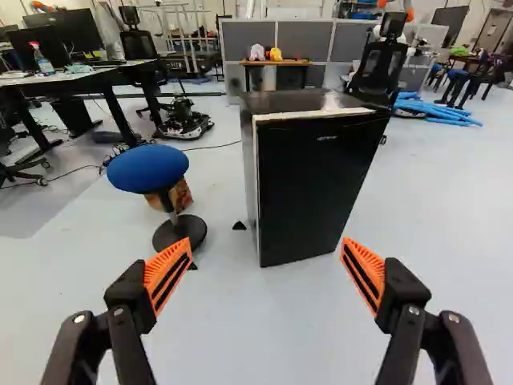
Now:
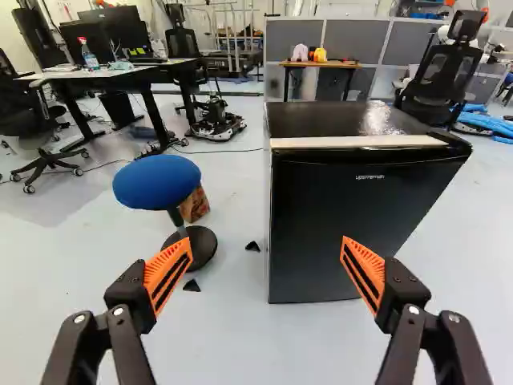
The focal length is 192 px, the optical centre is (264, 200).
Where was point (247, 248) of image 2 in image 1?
[234, 228]
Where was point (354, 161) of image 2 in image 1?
[315, 126]
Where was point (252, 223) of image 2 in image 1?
[235, 207]
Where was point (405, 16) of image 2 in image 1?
[345, 17]
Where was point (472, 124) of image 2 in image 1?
[408, 109]
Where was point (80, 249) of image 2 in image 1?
[64, 253]
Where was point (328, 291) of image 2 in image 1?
[308, 247]
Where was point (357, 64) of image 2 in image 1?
[309, 62]
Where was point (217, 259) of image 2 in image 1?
[209, 240]
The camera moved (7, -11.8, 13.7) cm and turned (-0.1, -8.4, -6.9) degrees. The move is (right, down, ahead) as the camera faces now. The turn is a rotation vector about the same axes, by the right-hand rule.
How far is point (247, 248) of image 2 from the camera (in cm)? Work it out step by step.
Match in image 1: (234, 228)
Lens distortion: small
Corrected for the turn = (234, 228) rotated by (0.1, 8.4, 6.9) degrees = (259, 225)
Shift in y = 225 − 248 = -23 px
Pixels from centre = 225 − 200 = 25 px
Depth = (focal length × move down − pixels from centre × move ahead) / shift = (192 × (-11.8) − 25 × 13.7) / (-23) = (-2265.6 − 342.5) / (-23) = -2608.1 / (-23) = 113.4 cm
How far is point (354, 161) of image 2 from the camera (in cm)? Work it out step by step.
Match in image 1: (315, 126)
Lens distortion: small
Corrected for the turn = (315, 126) rotated by (0.1, 8.4, 6.9) degrees = (356, 130)
Shift in y = 130 − 161 = -31 px
Pixels from centre = 130 − 200 = -70 px
Depth = (focal length × move down − pixels from centre × move ahead) / shift = (192 × (-11.8) − (-70) × 13.7) / (-31) = (-2265.6 − (-959)) / (-31) = -1306.6 / (-31) = 42.1 cm
